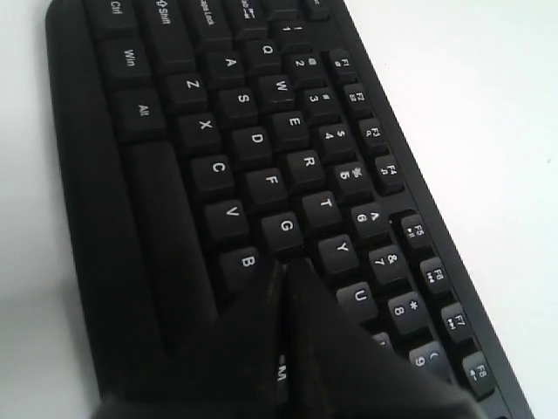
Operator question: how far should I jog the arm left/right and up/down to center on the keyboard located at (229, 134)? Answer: 2.0 cm left and 3.5 cm up to line up with the keyboard located at (229, 134).
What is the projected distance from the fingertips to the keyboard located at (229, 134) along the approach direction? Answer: 6.9 cm along the approach axis.
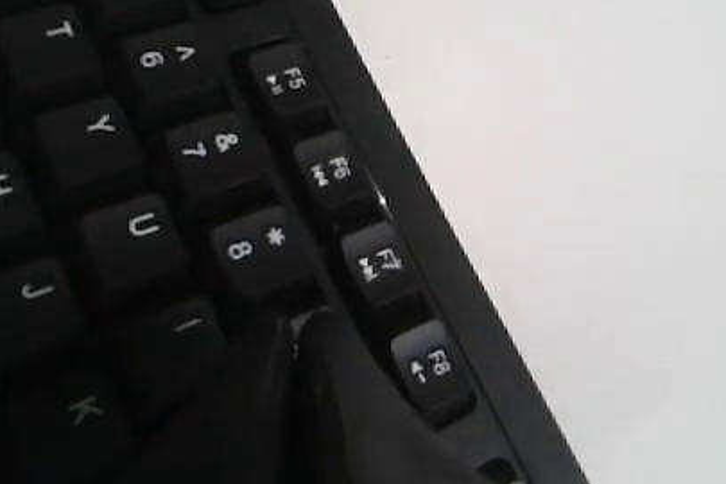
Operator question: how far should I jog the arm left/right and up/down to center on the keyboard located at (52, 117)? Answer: 3.9 cm left and 3.2 cm up to line up with the keyboard located at (52, 117).
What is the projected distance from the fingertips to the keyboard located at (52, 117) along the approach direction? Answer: 4.0 cm along the approach axis.
